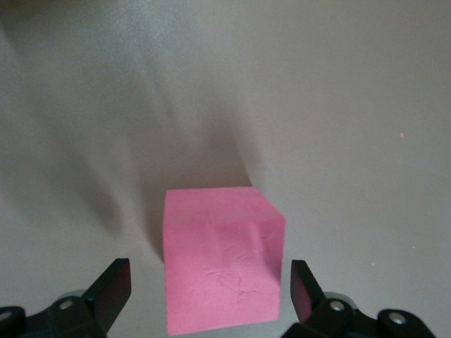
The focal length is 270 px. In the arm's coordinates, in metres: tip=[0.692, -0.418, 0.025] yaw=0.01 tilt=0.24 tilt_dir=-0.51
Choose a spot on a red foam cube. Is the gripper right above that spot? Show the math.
Red foam cube: pixel (220, 277)
Where the gripper would land: (210, 275)
Error right in the image ≈ -0.001 m
Error up in the image ≈ 0.020 m
Image right, in the arm's axes = (cos(yaw), sin(yaw)) = (cos(0.01), sin(0.01)) = (1.000, 0.010)
Image up, in the arm's axes = (-sin(yaw), cos(yaw)) = (-0.010, 1.000)
Move = error right × image right + error up × image up = -0.001 × (1.000, 0.010) + 0.020 × (-0.010, 1.000) = (-0.001, 0.020) m
Goal = tip + move = (0.692, -0.418) + (-0.001, 0.020) = (0.691, -0.398) m
Length of the move = √((-0.001)² + 0.020²) = 0.02002 m
Lined up (within 0.02 m)? 0.02002 ≥ 0.02, so no
